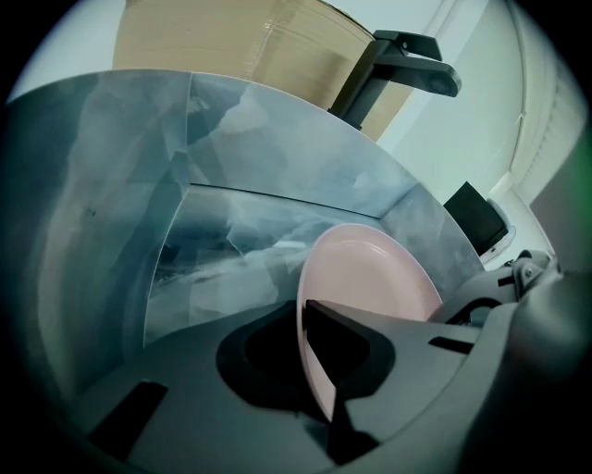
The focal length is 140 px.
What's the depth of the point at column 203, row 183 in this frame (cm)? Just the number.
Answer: 15.0
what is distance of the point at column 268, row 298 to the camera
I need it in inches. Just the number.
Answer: 4.3
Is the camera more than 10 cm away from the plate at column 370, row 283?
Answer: yes
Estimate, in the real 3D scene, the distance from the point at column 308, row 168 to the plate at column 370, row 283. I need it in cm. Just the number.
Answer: 16.5
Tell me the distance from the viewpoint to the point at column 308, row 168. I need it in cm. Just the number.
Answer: 17.0
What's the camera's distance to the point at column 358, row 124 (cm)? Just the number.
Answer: 16.7
